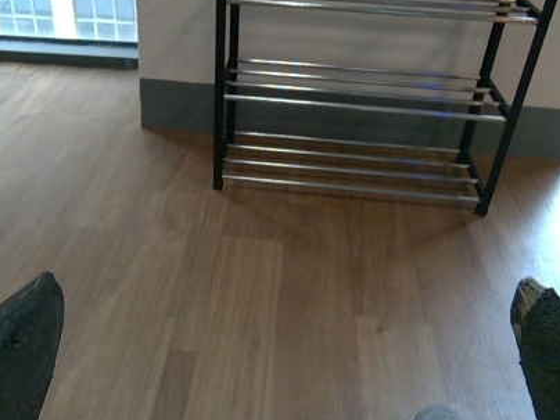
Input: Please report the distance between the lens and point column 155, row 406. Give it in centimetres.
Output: 64.7 centimetres
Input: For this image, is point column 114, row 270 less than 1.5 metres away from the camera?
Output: yes
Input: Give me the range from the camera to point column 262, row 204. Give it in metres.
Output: 0.968 metres
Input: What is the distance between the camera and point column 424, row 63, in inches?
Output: 46.0 inches
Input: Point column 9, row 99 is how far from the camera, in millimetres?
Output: 1271 millimetres
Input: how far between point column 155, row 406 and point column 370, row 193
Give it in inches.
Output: 21.3 inches
